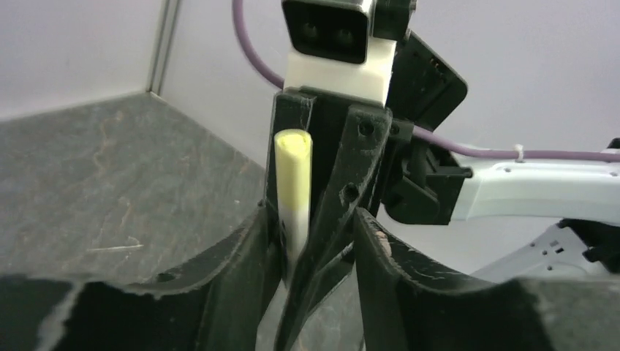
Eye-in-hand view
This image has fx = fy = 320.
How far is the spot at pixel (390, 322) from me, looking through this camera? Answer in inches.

Somewhere near 3.3 in.

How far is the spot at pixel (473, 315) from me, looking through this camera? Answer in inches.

Somewhere near 1.8 in.

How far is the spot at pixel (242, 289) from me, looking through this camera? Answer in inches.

Somewhere near 3.8 in.

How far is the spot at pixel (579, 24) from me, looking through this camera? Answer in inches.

Somewhere near 19.4 in.

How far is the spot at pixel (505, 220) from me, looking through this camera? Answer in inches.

Somewhere near 25.7 in.

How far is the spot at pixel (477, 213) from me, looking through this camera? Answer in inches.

Somewhere near 11.2 in.

